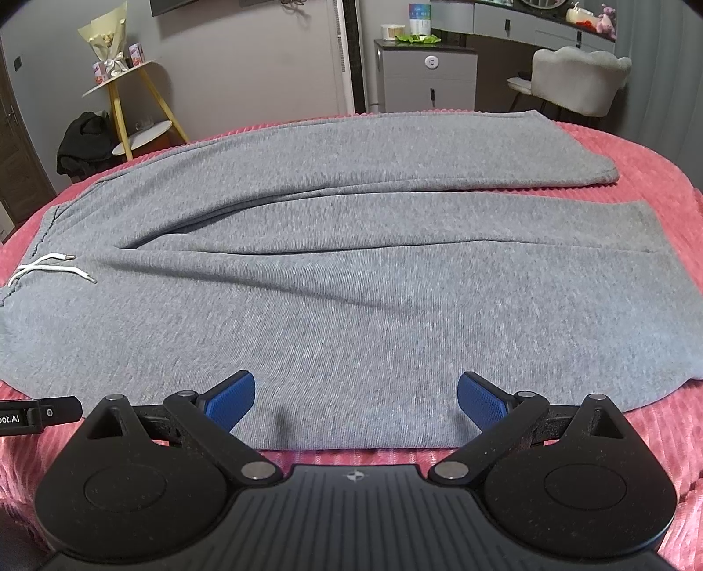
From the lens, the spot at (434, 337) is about 0.291 m away.
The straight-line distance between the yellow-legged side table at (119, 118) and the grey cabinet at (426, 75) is 1.595 m.
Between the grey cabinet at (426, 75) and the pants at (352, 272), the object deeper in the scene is the grey cabinet.
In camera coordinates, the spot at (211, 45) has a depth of 1.349 m.
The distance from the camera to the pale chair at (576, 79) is 0.923 m.
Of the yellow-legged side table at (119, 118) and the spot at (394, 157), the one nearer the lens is the spot at (394, 157).
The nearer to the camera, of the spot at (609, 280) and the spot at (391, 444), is the spot at (391, 444).
